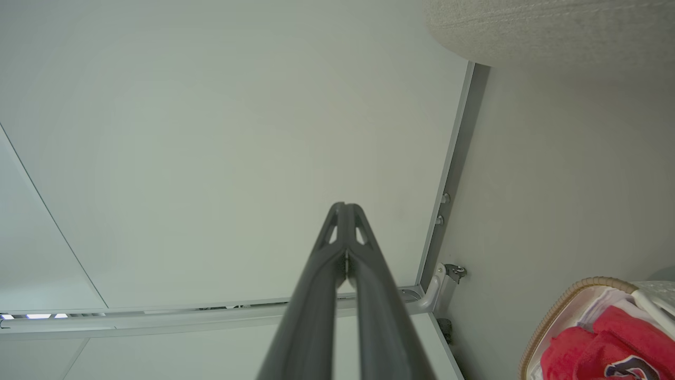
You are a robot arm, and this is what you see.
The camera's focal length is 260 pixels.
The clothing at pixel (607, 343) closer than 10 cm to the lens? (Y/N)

N

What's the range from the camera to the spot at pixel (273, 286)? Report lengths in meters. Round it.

0.99 m

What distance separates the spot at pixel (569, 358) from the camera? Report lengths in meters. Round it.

0.33 m

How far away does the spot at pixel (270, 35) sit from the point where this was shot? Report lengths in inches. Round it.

23 in

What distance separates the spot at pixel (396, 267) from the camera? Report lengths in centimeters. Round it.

107 cm

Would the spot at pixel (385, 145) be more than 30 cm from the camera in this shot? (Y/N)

Y

